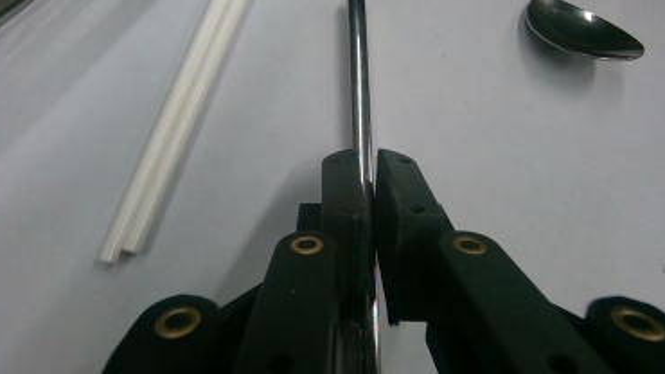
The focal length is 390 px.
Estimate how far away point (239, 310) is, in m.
0.064
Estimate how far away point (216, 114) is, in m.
0.119
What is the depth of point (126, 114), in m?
0.114
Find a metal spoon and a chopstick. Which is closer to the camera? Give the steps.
Metal spoon: at (581, 33), depth: about 14.8 cm
Chopstick: at (144, 195), depth: about 10.4 cm
Depths: 10.4 < 14.8
Closer to the camera: chopstick
